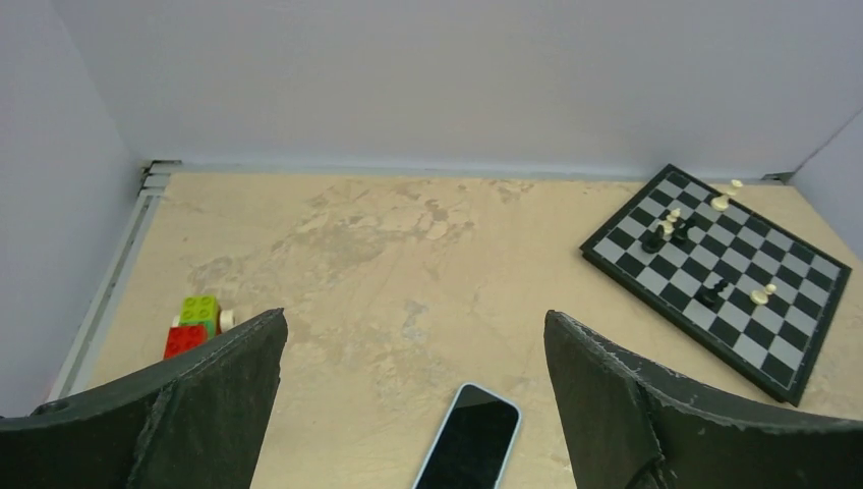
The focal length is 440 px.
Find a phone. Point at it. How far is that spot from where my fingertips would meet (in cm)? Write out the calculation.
Where the fingertips would meet: pixel (414, 320), depth: about 14.8 cm
Phone: pixel (471, 447), depth: about 44.8 cm
Ahead = object depth - fingertip depth = 44.8 - 14.8 = 30.0 cm
Right of the fingertips: about 4.2 cm
Down from the fingertips: about 18.0 cm
Distance = sqrt(ahead^2 + right^2 + down^2) = sqrt(30.0^2 + 4.2^2 + 18.0^2) = 35.2 cm
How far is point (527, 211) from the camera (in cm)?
69.2
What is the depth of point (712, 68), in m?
0.649
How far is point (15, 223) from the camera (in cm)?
43.5
